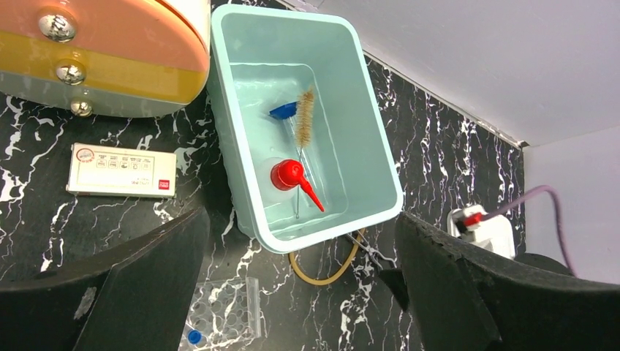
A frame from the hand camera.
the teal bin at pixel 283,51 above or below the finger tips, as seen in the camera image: Above
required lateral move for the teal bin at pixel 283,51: Left
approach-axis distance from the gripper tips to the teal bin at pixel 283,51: 368 mm
